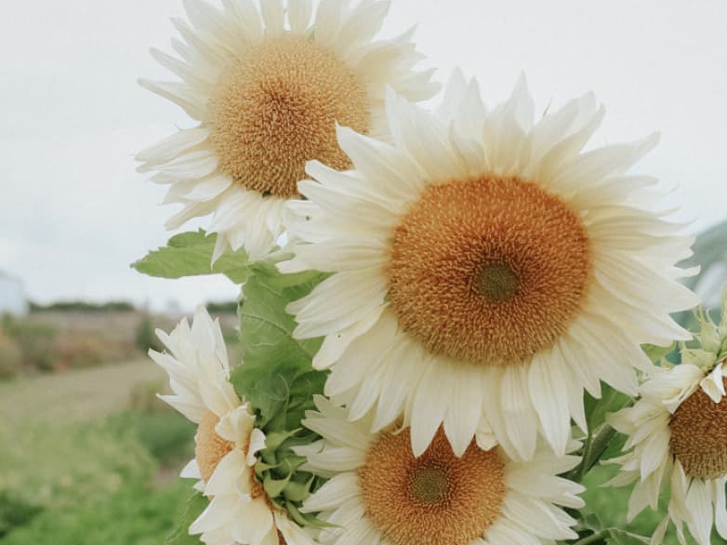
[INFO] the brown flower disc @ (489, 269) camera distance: 76.6 cm
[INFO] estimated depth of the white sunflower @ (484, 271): 76.6 cm
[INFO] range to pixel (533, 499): 83.4 cm
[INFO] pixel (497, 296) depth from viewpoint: 77.4 cm
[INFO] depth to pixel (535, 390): 79.3 cm
